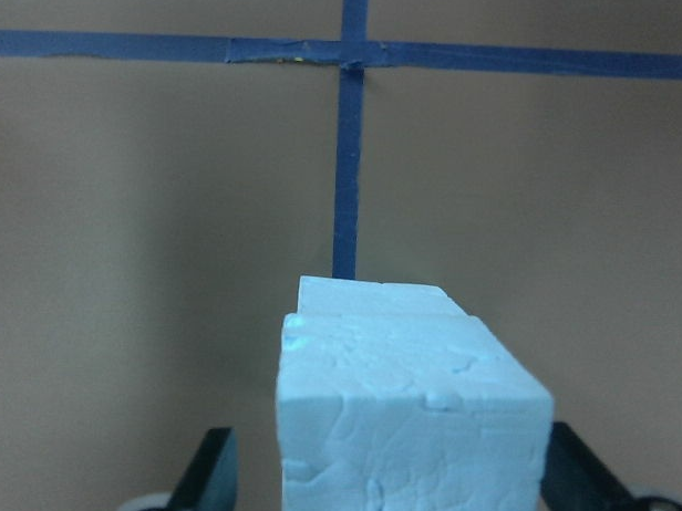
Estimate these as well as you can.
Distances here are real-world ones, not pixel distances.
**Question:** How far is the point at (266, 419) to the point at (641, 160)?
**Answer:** 19.9cm

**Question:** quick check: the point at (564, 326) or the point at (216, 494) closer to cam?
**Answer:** The point at (216, 494)

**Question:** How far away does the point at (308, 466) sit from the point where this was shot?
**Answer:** 11.0cm

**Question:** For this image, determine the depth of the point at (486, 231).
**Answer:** 22.1cm

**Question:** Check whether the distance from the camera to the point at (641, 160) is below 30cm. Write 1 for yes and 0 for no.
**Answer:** 1

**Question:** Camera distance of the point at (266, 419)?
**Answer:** 23.3cm

